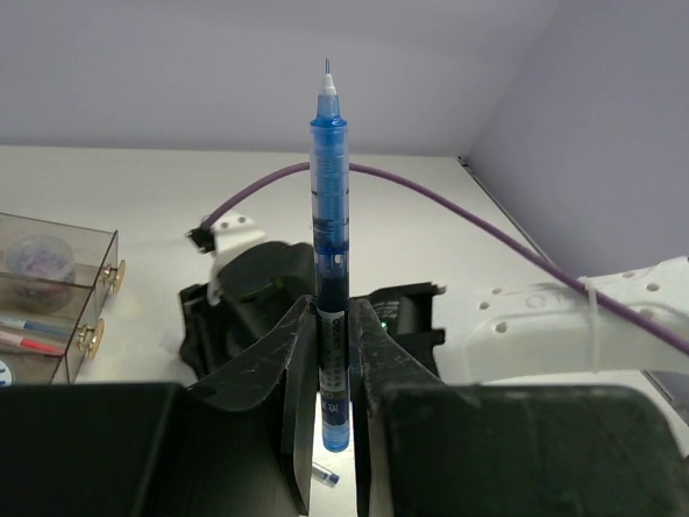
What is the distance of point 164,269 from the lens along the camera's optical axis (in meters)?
0.56

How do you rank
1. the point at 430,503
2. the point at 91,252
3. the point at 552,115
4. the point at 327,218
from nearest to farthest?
1. the point at 430,503
2. the point at 327,218
3. the point at 91,252
4. the point at 552,115

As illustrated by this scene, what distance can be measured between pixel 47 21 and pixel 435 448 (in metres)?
0.71

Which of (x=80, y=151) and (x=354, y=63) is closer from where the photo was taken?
(x=80, y=151)

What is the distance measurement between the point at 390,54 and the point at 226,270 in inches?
24.39

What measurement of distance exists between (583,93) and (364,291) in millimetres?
579

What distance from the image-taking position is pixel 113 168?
65.8 centimetres

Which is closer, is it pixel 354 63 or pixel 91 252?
pixel 91 252

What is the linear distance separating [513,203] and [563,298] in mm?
750

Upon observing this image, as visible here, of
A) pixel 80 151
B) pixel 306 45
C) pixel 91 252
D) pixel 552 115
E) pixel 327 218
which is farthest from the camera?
pixel 552 115

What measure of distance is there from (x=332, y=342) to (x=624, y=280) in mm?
246

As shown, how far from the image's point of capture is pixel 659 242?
0.75 meters

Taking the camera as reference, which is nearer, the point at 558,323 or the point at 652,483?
the point at 652,483

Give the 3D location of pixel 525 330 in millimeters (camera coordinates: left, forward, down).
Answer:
(-117, 290, 46)

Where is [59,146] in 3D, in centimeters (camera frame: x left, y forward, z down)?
(42.3, 67.7, -16.7)

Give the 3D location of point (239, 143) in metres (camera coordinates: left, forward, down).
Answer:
(0.186, 0.808, -0.203)

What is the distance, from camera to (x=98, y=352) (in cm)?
46.6

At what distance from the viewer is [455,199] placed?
36.27 inches

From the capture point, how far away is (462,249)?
0.81 metres

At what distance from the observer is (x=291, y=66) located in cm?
73.8

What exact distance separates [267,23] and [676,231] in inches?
28.66

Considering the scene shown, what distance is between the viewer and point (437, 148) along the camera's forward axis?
1.03 meters

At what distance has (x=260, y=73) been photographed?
28.53 inches
